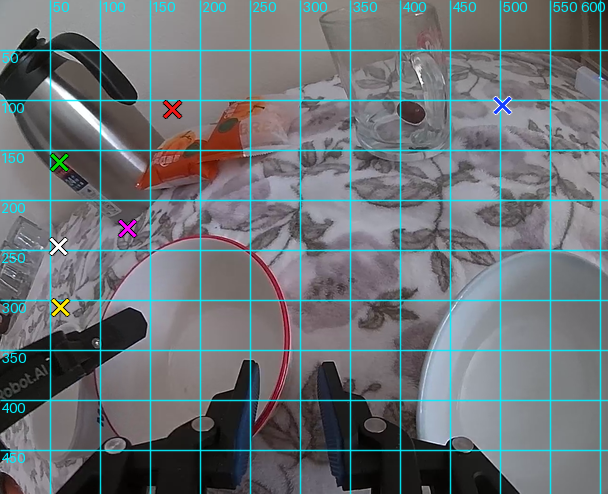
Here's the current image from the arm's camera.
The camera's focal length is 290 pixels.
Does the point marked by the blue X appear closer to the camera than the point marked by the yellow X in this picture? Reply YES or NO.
YES

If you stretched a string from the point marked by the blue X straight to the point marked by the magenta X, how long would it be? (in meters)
around 0.433 metres

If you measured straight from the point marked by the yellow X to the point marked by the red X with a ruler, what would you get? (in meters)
around 0.326 metres

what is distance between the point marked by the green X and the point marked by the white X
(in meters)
around 0.282 metres

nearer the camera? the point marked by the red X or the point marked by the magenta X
the point marked by the magenta X

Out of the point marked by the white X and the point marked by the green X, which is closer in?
the point marked by the green X

